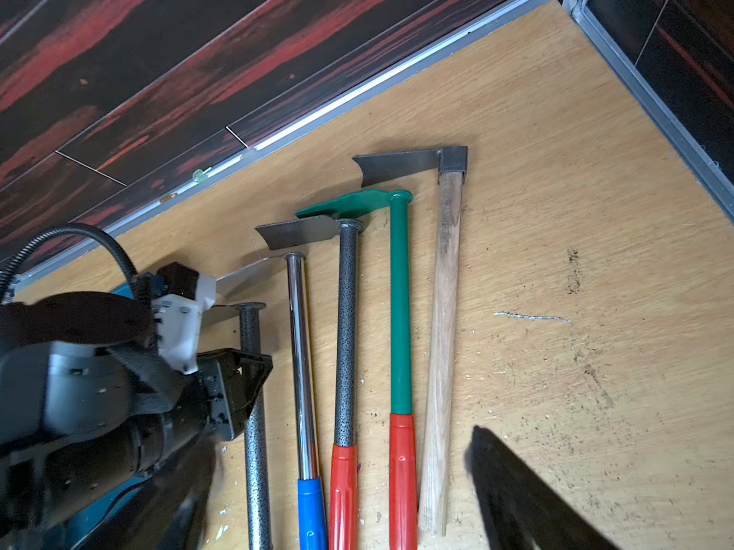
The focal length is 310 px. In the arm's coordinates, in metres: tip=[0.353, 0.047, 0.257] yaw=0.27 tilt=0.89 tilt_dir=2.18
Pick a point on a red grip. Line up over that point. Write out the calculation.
Red grip: pixel (344, 495)
Spot straight below the gripper: (425, 414)
Offset right in the picture ~ -0.085 m
Offset up in the picture ~ -0.071 m
Picture right, in the arm's axes = (cos(yaw), sin(yaw)) = (cos(0.27), sin(0.27)) = (0.964, 0.267)
Picture up, in the arm's axes = (-sin(yaw), cos(yaw)) = (-0.267, 0.964)
Move = offset right * picture right + offset up * picture up = -0.085 * (0.964, 0.267) + (-0.071) * (-0.267, 0.964) = (-0.063, -0.091) m
Target = tip + move = (0.353, 0.047) + (-0.063, -0.091) = (0.290, -0.044) m
Length of the move = sqrt((-0.063)**2 + (-0.091)**2) = 0.111 m
Lined up before moving (within 0.02 m)? 0.111 >= 0.02, so no
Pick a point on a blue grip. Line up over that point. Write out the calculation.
Blue grip: pixel (311, 514)
Spot straight below the gripper: (425, 414)
Offset right in the picture ~ -0.119 m
Offset up in the picture ~ -0.089 m
Picture right, in the arm's axes = (cos(yaw), sin(yaw)) = (cos(0.27), sin(0.27)) = (0.964, 0.267)
Picture up, in the arm's axes = (-sin(yaw), cos(yaw)) = (-0.267, 0.964)
Move = offset right * picture right + offset up * picture up = -0.119 * (0.964, 0.267) + (-0.089) * (-0.267, 0.964) = (-0.091, -0.118) m
Target = tip + move = (0.353, 0.047) + (-0.091, -0.118) = (0.262, -0.071) m
Length of the move = sqrt((-0.091)**2 + (-0.118)**2) = 0.149 m
Lined up before moving (within 0.02 m)? 0.149 >= 0.02, so no
